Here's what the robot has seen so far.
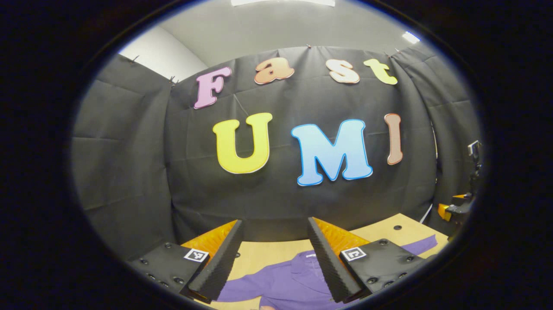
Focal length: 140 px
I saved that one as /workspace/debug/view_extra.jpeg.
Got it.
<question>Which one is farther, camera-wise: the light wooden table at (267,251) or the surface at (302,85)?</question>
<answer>surface at (302,85)</answer>
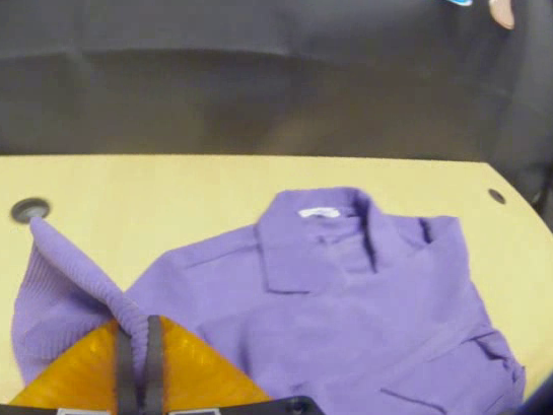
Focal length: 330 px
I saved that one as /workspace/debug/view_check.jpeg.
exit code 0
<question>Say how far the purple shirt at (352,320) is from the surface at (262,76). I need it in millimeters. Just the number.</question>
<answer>392</answer>
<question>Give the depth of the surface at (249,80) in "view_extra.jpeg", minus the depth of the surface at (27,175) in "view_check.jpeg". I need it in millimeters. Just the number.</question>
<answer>409</answer>
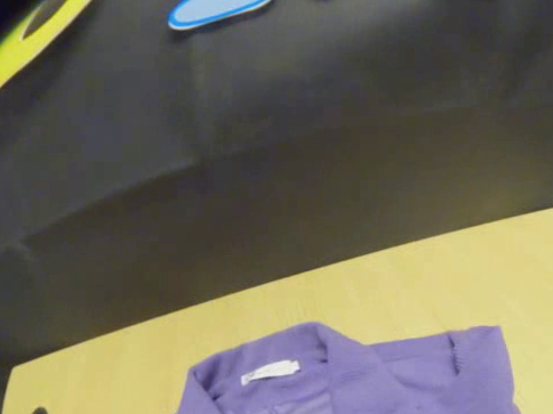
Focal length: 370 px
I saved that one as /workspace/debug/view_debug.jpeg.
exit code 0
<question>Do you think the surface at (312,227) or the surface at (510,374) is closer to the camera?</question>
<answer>surface at (510,374)</answer>
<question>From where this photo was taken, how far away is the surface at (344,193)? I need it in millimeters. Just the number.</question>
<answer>434</answer>
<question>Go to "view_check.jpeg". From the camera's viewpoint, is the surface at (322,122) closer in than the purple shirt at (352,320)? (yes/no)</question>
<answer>no</answer>
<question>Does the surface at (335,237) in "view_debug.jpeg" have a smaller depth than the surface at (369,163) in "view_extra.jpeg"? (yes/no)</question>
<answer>yes</answer>
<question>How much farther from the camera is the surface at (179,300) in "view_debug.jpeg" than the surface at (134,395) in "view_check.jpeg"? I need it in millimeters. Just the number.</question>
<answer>407</answer>
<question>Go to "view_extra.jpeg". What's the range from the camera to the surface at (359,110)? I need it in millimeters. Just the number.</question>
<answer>605</answer>
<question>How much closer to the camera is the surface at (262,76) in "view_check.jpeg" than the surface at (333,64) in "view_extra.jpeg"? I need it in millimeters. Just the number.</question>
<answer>195</answer>
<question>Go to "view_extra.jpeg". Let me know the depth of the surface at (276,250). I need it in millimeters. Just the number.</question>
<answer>552</answer>
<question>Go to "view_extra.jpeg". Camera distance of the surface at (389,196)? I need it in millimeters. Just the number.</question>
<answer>569</answer>
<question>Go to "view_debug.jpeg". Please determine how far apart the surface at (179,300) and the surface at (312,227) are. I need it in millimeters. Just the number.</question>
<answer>212</answer>
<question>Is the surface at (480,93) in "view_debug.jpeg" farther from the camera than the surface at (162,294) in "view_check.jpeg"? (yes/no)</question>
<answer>yes</answer>
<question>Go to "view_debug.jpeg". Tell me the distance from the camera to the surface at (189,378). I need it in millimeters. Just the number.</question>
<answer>296</answer>
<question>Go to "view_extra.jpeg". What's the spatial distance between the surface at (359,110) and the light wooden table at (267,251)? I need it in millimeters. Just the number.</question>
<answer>958</answer>
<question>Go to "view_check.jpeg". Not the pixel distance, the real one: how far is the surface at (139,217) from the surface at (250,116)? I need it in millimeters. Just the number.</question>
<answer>260</answer>
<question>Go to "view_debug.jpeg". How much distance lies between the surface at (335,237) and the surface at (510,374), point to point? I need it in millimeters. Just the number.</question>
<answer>294</answer>
